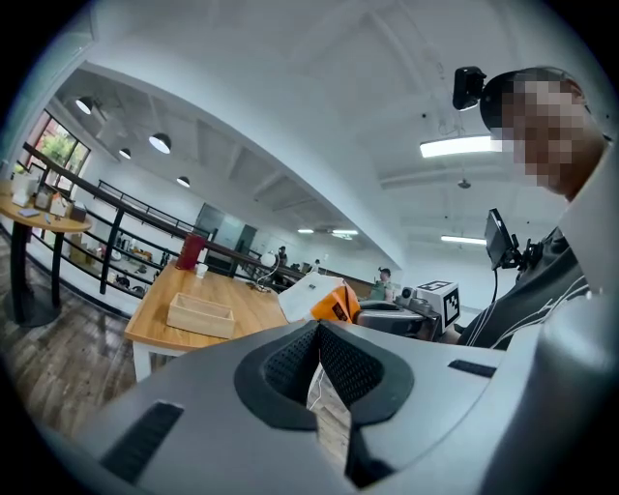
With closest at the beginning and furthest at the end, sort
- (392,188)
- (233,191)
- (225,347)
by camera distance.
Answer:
(225,347) → (392,188) → (233,191)

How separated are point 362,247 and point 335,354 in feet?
19.46

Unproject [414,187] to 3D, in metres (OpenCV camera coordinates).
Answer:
(2.314, -1.414, 2.851)

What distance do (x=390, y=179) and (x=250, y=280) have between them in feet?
11.21

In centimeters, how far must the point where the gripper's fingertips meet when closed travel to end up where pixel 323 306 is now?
4.7

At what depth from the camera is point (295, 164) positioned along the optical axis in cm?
180.4

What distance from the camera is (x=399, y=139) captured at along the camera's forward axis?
2.05 m

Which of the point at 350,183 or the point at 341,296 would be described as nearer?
the point at 341,296

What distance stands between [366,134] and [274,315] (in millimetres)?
3158

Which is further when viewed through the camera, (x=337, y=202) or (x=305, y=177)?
(x=337, y=202)

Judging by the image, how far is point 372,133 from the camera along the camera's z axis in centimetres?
218.0

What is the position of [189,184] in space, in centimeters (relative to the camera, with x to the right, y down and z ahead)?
(-459.7, -234.7, 413.0)

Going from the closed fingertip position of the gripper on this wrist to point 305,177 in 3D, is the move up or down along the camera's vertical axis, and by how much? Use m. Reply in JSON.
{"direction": "up", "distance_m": 1.042}

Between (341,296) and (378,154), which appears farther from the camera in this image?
(378,154)

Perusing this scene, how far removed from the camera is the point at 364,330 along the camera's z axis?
3.53 inches

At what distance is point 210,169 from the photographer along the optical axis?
4927mm

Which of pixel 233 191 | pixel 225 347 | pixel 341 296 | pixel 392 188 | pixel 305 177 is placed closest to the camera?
pixel 225 347

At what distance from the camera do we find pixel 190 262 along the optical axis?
35.75 inches

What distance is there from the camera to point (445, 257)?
3803 millimetres

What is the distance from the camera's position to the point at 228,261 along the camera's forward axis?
5858 mm

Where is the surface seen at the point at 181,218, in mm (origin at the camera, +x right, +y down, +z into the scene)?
(-5518, -1246, 4758)

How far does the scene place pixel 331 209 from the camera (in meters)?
2.49

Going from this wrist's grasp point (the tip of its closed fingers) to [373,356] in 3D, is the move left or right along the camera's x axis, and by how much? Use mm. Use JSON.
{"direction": "right", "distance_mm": 21}

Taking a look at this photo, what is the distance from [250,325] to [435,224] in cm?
497.6

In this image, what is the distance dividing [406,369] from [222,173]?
7.18 m

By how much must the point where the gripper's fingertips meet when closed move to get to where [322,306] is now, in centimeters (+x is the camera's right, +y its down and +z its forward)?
(0.1, 1.2, 4.5)

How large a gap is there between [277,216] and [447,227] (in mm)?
6776
